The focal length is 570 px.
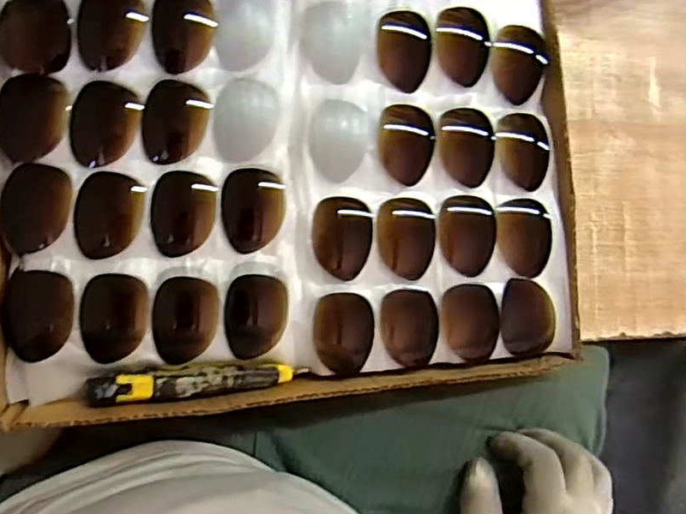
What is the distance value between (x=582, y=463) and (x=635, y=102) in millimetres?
319

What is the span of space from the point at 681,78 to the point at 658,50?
1.44 inches

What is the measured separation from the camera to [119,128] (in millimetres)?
410

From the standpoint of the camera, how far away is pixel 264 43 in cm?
40.3

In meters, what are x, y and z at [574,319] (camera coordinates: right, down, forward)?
(0.176, 0.046, 0.482)

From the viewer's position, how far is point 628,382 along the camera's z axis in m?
0.64

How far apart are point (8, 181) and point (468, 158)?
35.1 centimetres

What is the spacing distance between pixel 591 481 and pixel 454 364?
4.62 inches

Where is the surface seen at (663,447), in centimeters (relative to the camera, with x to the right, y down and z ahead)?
(29.0, 17.2, 59.8)

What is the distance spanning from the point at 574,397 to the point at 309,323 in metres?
0.24

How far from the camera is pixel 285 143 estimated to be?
0.42m

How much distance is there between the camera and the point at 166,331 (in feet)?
1.40

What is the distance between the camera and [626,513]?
24.89 inches

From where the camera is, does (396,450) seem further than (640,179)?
No

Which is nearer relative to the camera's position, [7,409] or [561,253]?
[7,409]

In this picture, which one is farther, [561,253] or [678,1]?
[678,1]

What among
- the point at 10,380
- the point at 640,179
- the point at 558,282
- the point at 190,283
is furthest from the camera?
the point at 640,179

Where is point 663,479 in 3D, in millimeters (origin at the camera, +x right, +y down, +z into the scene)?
(286, 198, 594)

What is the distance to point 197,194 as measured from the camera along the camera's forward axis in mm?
430

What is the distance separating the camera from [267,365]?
1.368ft

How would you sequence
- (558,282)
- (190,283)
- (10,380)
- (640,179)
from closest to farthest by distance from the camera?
(10,380), (190,283), (558,282), (640,179)

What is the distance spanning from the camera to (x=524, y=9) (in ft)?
1.52

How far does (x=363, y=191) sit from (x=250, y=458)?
0.743 ft
